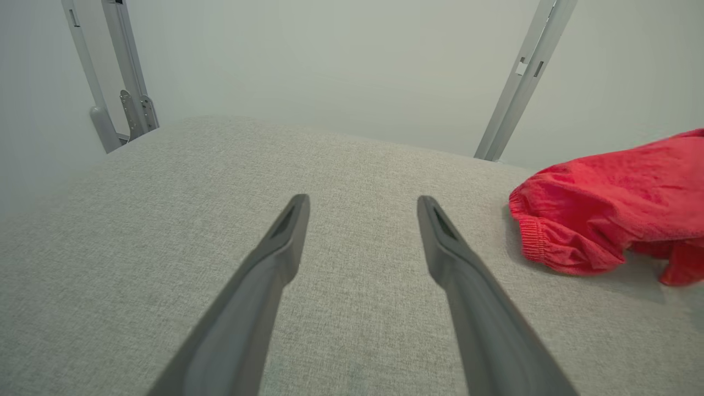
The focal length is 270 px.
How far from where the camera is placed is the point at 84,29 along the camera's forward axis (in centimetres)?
59.4

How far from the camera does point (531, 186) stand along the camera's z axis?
25.9cm

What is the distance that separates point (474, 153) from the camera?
2.406ft

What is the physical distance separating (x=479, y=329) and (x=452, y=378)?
0.142 metres

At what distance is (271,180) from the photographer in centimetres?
29.9

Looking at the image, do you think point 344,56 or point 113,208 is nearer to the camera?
point 113,208

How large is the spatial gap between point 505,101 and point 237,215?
670 mm

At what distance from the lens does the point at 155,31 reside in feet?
2.205

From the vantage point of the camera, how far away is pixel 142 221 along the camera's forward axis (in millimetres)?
234

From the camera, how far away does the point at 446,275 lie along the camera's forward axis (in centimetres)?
7.7

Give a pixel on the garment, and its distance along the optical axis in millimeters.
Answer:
(605, 209), 213 millimeters

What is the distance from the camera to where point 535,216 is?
0.248m

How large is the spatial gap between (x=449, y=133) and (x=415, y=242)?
545 millimetres

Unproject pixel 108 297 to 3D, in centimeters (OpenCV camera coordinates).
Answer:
(-17.0, 7.5, 17.8)

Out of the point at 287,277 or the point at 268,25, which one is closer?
the point at 287,277

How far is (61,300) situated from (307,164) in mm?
243

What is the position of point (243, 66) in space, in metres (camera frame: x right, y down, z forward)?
(-0.284, -0.323, 0.694)

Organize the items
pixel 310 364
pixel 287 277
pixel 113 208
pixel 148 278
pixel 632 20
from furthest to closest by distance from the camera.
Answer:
pixel 632 20 → pixel 113 208 → pixel 148 278 → pixel 310 364 → pixel 287 277
